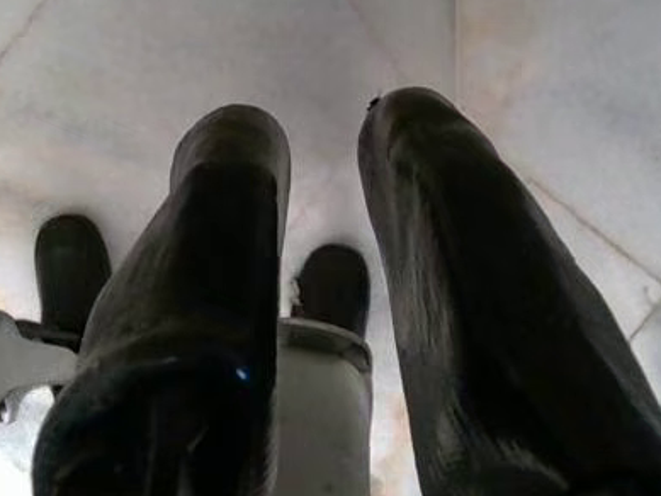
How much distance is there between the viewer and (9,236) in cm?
65.3

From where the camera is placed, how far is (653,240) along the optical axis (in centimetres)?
65.5

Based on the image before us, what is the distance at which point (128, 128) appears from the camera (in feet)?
2.10

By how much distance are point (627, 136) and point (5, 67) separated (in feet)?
1.95

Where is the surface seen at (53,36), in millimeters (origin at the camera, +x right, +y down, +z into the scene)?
(-266, -203, 634)

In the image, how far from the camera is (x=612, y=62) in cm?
63.8

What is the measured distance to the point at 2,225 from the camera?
2.140 feet

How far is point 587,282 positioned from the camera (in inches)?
3.70

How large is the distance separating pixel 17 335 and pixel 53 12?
345 millimetres

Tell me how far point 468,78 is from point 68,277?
1.354 ft

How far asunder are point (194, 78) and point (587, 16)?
372mm

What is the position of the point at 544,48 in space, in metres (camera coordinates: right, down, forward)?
(0.198, -0.186, 0.636)

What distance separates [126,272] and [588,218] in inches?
24.46

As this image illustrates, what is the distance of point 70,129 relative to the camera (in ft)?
2.11

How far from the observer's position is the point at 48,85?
63.8cm

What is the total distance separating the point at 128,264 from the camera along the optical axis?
0.09 metres

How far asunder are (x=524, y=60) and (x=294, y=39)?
0.705 ft

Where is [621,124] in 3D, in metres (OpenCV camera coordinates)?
(0.269, -0.115, 0.643)
